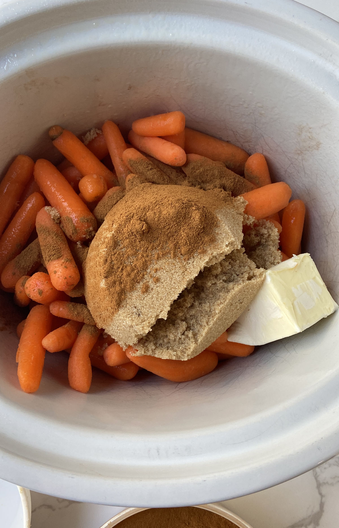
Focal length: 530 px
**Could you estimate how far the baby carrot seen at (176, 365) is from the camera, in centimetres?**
approximately 31.2 centimetres

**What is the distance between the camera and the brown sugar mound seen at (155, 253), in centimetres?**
approximately 28.6 centimetres

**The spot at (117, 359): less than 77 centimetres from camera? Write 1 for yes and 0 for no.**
1

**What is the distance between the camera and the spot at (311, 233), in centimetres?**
approximately 34.1 centimetres

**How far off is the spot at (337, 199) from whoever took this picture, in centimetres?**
approximately 31.2 centimetres

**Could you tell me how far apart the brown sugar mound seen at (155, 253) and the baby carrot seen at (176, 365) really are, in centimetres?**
approximately 7.2 centimetres

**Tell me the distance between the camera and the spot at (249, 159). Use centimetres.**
approximately 34.4 centimetres

